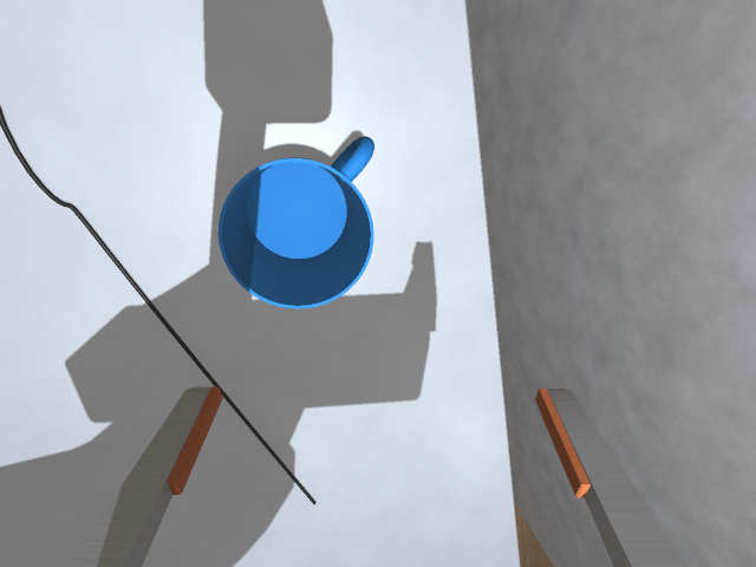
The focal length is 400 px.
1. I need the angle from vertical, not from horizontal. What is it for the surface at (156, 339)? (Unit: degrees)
90 degrees
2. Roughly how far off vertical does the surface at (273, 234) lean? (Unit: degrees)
90 degrees
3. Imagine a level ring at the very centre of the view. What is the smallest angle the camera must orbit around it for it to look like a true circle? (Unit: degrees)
22 degrees
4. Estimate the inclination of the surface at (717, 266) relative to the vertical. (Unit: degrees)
0 degrees
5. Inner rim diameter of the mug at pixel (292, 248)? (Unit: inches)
3.1 inches
